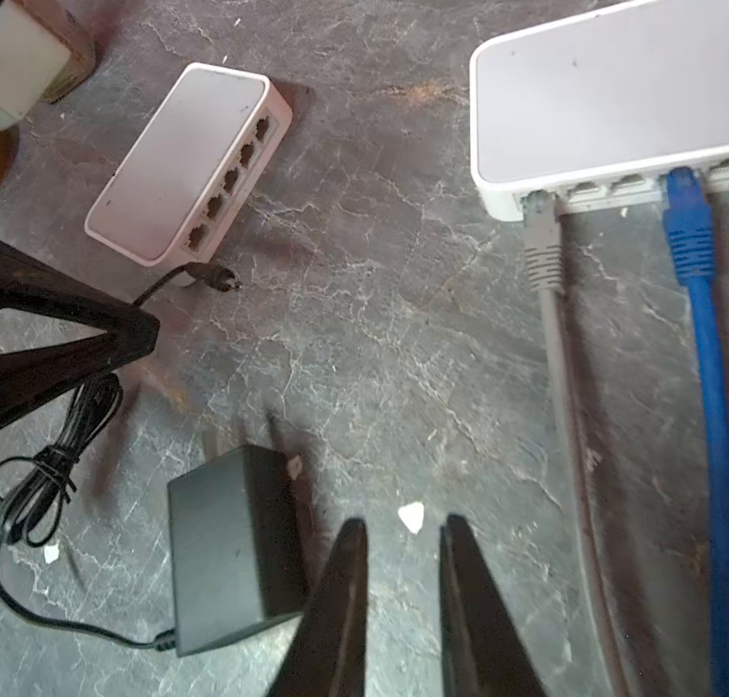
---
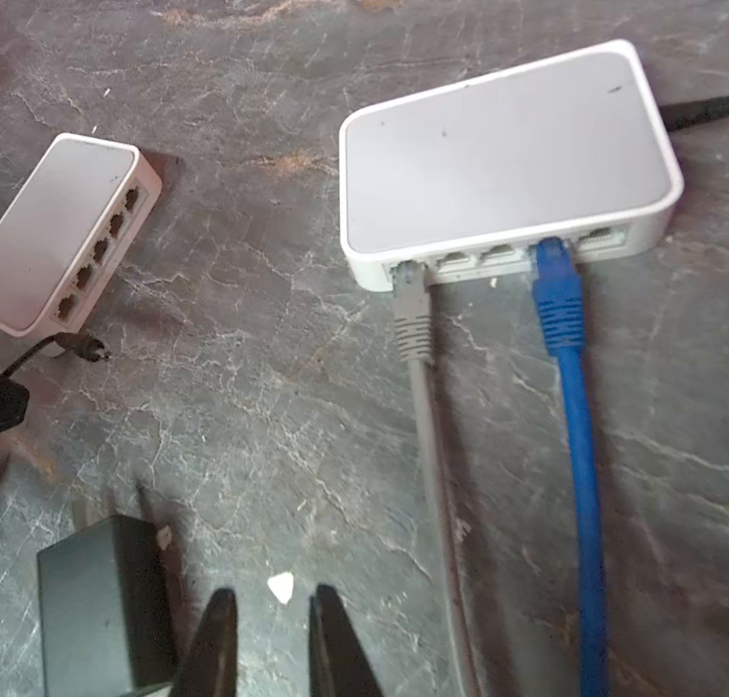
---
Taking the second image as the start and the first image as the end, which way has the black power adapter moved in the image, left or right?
right
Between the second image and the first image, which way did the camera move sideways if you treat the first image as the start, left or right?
right
